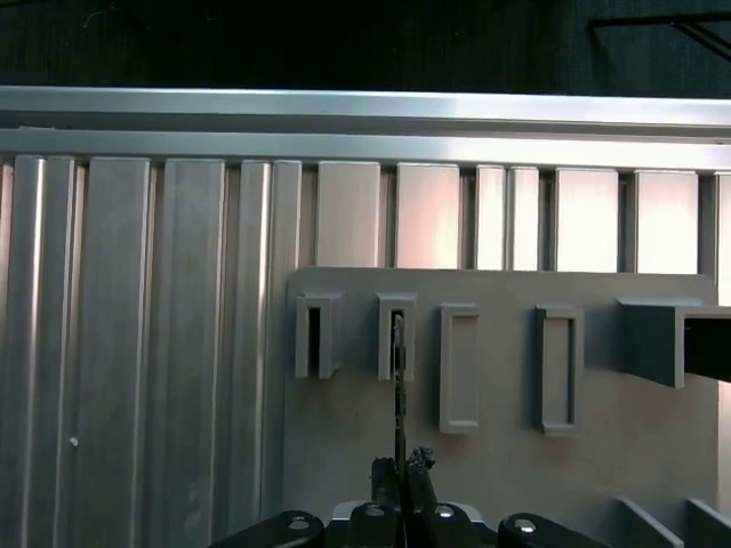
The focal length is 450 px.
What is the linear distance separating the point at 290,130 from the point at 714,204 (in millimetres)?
216

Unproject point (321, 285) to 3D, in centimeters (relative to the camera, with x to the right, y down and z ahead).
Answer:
(-2.0, 0.3, 22.0)

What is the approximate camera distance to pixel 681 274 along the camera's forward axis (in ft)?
0.715

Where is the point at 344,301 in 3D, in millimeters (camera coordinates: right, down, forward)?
(-9, 11, 219)

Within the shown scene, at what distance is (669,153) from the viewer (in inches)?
8.81

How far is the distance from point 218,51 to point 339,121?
96.6cm

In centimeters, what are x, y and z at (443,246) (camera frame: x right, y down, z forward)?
(3.9, -1.7, 22.4)

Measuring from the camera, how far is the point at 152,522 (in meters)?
0.226

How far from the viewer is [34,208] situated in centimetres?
22.9

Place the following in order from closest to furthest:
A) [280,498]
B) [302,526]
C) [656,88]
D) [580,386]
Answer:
[302,526]
[580,386]
[280,498]
[656,88]

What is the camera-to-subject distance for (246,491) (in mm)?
225

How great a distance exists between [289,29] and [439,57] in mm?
346

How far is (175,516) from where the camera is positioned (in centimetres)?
22.5

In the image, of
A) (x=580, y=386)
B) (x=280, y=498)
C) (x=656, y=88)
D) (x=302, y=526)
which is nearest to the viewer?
(x=302, y=526)

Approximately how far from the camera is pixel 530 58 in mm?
1012

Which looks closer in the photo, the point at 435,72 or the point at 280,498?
the point at 280,498

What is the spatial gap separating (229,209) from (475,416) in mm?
157

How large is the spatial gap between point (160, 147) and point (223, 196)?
1.63 inches

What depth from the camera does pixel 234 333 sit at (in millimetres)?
226

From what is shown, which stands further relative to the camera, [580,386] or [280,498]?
[280,498]

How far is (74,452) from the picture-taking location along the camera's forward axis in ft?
0.741

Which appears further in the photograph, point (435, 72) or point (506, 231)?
point (435, 72)

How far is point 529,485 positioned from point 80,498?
22.3 centimetres
